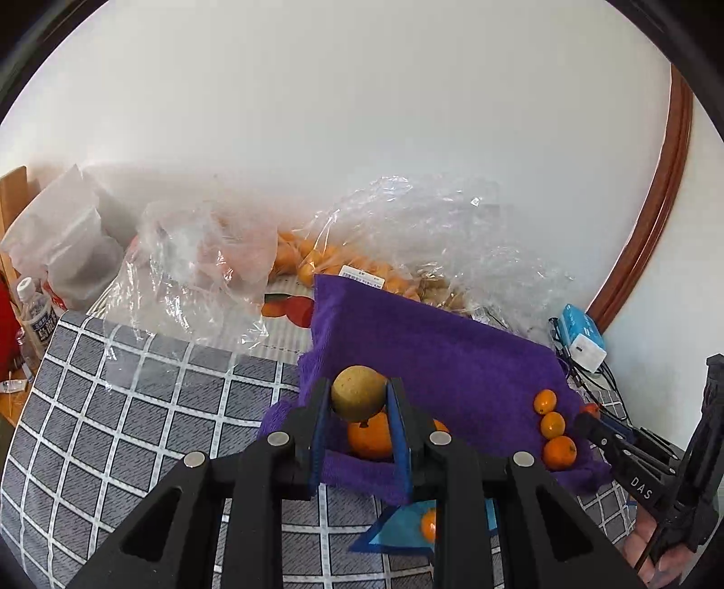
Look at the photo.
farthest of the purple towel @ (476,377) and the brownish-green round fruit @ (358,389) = The purple towel.
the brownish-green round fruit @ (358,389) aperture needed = 0.9in.
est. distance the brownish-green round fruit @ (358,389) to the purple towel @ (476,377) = 9.8in.
